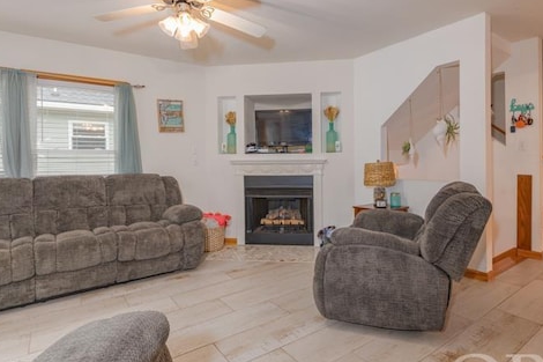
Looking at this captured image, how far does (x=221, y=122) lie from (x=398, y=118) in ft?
7.71

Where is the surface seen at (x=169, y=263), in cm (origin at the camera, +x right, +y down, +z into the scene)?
(-97, 79, 317)

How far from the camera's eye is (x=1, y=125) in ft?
10.4

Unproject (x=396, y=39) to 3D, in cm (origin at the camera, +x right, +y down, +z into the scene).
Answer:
(136, -153, 320)

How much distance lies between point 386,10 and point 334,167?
197cm

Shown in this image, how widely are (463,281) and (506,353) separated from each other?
1.10 meters

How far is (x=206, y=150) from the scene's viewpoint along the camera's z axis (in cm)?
433

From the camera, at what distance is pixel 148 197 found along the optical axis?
3574 millimetres

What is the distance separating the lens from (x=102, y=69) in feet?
11.9

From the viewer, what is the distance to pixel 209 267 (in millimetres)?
3368

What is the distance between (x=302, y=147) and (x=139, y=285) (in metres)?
2.39

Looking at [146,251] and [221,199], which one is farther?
[221,199]

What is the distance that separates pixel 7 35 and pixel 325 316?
12.8 ft

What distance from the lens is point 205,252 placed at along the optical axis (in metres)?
3.94

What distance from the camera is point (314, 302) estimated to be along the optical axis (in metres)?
2.34

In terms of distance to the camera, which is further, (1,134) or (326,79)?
(326,79)

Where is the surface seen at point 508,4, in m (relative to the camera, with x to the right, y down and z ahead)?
(1.98, -1.47, 2.36)

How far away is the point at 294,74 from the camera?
13.2 feet

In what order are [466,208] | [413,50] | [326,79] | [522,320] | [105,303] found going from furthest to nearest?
[326,79] > [413,50] > [105,303] > [522,320] > [466,208]

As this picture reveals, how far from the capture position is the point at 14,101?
10.5 ft

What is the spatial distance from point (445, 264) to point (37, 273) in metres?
2.95

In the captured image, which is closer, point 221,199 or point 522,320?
point 522,320

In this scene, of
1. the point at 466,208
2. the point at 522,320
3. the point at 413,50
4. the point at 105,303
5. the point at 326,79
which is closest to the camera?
the point at 466,208
